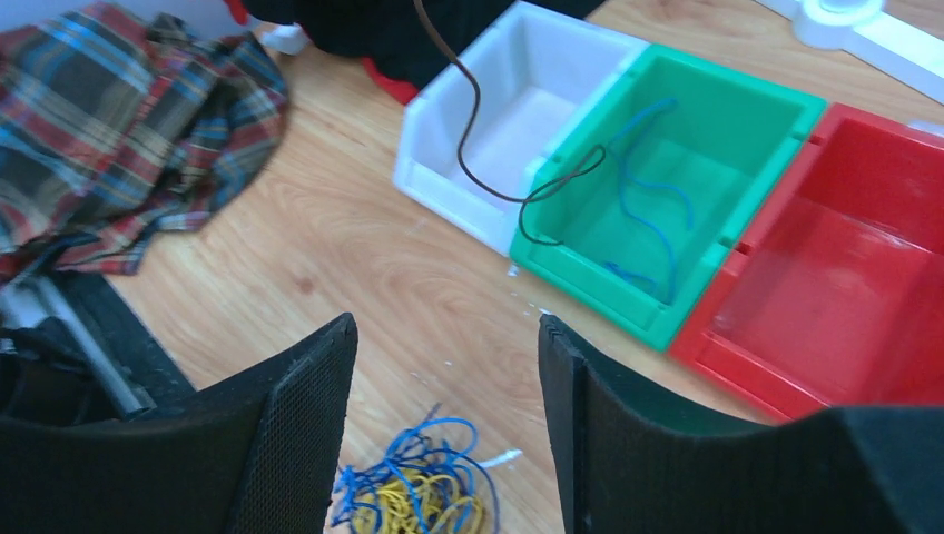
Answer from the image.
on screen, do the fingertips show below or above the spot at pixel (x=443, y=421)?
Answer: above
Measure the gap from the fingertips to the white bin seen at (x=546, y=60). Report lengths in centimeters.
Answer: 33.8
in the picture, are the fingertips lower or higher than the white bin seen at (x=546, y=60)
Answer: lower
